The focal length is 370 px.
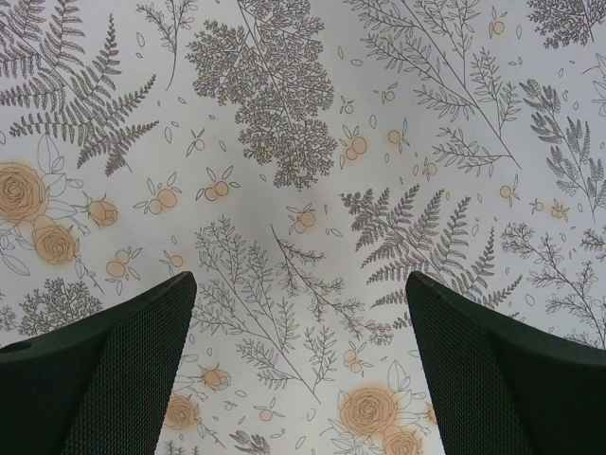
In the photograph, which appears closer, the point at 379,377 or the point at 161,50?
the point at 161,50

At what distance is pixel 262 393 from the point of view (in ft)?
0.89

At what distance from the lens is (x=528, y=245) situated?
26.5 centimetres

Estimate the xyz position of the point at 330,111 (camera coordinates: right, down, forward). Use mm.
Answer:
(18, -79, 243)

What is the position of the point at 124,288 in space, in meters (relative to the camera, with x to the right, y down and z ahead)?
(-0.123, 0.039, 0.255)

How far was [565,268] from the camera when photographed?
269 millimetres

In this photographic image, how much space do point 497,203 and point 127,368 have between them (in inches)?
9.86

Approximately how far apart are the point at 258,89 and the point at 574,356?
0.22 m

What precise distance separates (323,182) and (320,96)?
5.6cm

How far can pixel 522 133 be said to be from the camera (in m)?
0.25

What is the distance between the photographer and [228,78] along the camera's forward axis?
0.775ft

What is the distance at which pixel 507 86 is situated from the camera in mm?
246

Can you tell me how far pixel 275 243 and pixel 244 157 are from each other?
6.0cm

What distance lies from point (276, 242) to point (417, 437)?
0.19 m

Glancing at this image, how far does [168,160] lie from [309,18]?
12.8 centimetres

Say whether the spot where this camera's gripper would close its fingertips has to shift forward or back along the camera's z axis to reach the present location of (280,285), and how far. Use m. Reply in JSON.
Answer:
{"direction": "forward", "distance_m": 0.111}

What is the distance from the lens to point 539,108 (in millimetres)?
249

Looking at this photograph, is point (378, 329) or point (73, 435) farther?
point (378, 329)

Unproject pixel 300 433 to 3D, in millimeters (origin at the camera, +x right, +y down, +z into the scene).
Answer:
(-2, 153, 279)

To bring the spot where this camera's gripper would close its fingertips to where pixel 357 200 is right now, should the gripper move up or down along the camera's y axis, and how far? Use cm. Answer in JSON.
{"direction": "up", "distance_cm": 4.0}

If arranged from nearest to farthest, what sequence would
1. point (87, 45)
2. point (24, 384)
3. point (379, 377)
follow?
point (24, 384) → point (87, 45) → point (379, 377)

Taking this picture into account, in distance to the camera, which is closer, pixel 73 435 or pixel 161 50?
pixel 73 435

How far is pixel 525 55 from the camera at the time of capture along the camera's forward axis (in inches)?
9.58

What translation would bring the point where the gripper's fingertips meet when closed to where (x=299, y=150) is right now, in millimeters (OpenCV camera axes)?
(-1, -73, 97)

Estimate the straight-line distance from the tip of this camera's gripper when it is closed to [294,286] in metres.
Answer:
0.11

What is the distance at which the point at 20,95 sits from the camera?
232 mm

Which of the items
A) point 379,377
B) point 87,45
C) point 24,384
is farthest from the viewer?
point 379,377
